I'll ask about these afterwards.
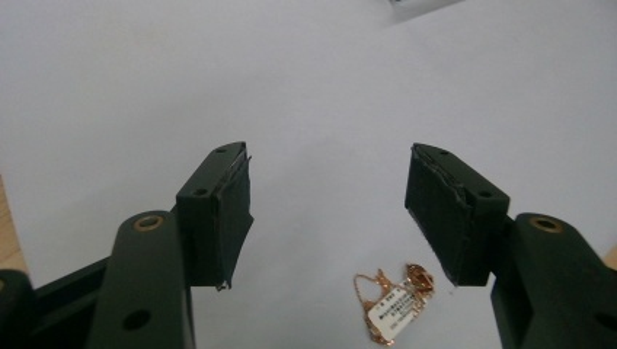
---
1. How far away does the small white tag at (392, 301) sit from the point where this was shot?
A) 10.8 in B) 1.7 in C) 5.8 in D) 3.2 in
C)
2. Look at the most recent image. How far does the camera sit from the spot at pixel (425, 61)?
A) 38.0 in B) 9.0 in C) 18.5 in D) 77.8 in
B)
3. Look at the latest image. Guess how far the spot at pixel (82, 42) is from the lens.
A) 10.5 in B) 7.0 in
B)
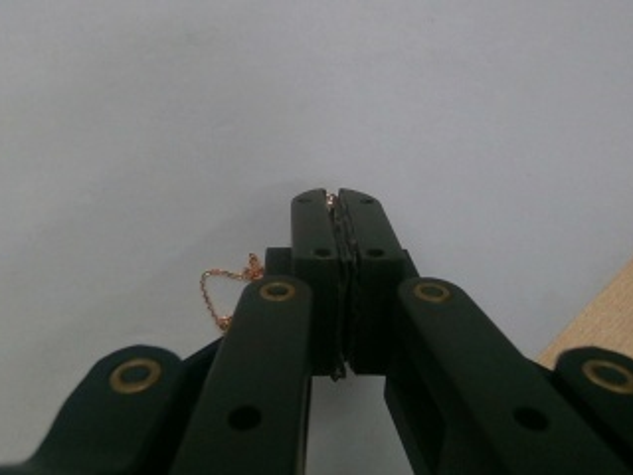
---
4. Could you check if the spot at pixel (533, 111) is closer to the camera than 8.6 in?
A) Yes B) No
A)
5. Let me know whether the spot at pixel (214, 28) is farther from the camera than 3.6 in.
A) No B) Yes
B)
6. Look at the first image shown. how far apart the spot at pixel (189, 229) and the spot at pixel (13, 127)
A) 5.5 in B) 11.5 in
A)
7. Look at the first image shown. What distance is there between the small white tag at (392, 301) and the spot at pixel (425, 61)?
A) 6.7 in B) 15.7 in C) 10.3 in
A)
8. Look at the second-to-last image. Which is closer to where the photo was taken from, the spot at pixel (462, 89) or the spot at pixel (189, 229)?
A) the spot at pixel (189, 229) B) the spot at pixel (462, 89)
A)
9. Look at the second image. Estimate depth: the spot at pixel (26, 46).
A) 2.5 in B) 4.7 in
B)
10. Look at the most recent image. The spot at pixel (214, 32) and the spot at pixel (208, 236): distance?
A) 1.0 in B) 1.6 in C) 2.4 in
C)
